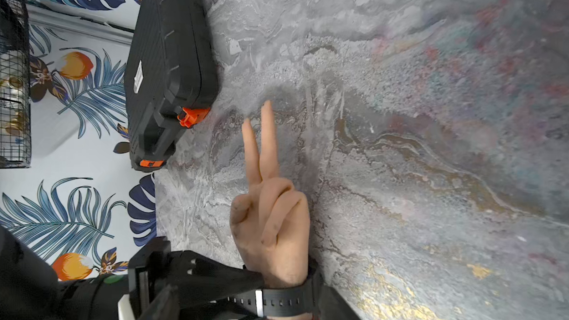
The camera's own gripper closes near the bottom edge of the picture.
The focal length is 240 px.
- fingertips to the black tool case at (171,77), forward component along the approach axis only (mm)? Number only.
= 303
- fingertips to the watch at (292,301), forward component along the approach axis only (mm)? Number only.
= 67
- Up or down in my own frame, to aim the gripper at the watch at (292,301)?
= down
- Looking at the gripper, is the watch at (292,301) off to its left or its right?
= right
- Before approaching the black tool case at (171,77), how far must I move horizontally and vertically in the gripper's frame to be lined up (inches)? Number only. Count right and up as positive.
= (-4.6, 1.6)
